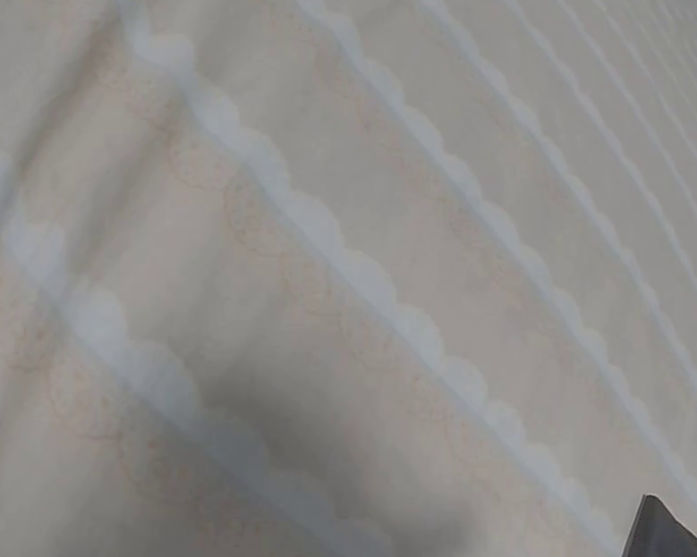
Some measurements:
* **depth reading for the spot at pixel (80, 261):** 13.6 cm
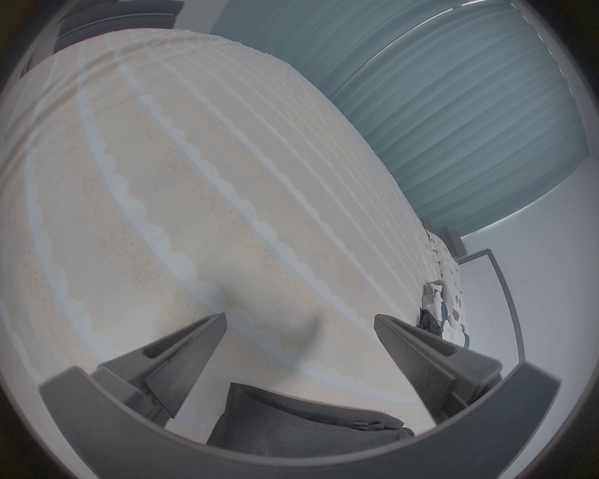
* **depth reading for the spot at pixel (355, 203):** 31.8 cm
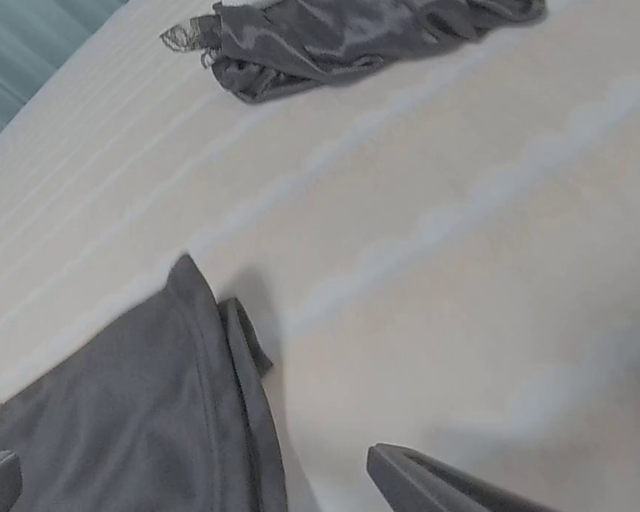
* **depth reading for the spot at pixel (274, 68):** 25.8 cm
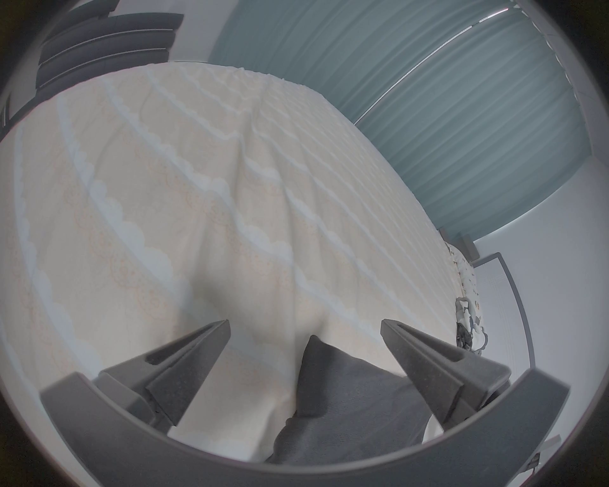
* **depth reading for the spot at pixel (442, 312):** 39.9 cm
